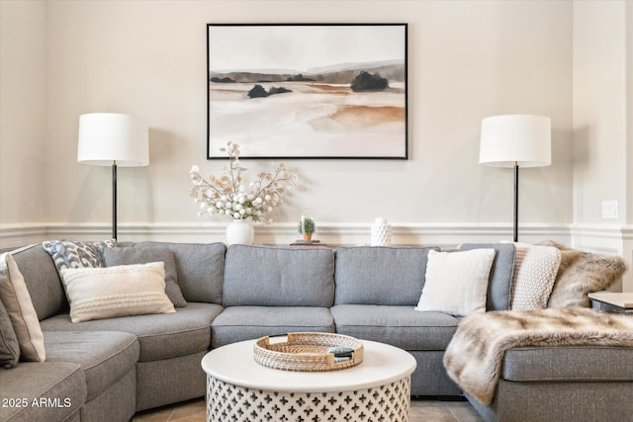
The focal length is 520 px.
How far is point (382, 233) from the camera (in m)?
3.47
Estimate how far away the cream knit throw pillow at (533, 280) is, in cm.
278.1
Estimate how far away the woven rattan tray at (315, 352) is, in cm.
182.8
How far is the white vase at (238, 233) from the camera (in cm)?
344.3
